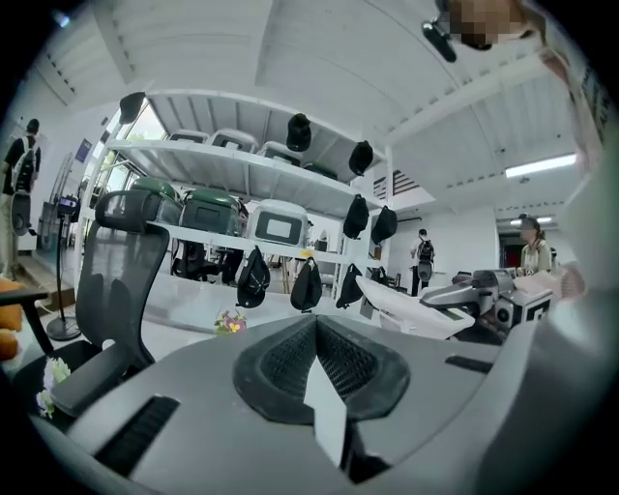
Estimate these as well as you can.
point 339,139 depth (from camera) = 891 mm
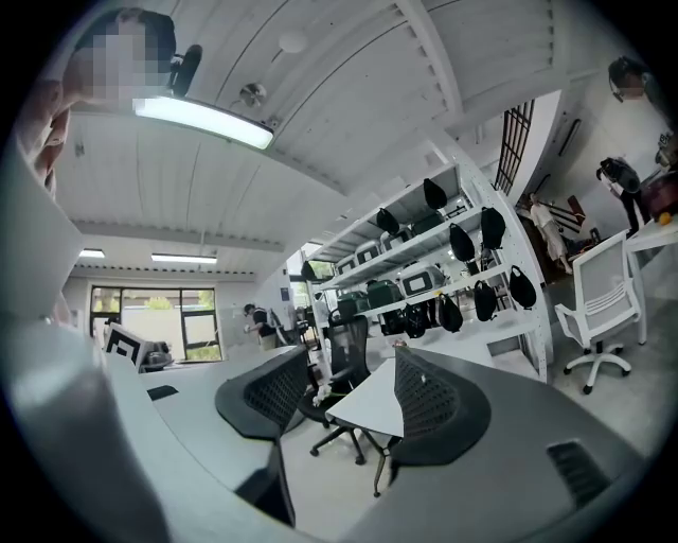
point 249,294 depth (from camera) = 4166 mm
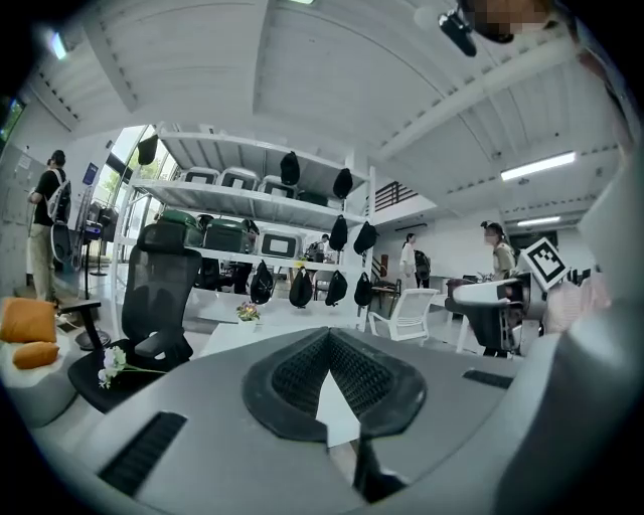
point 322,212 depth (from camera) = 1098 mm
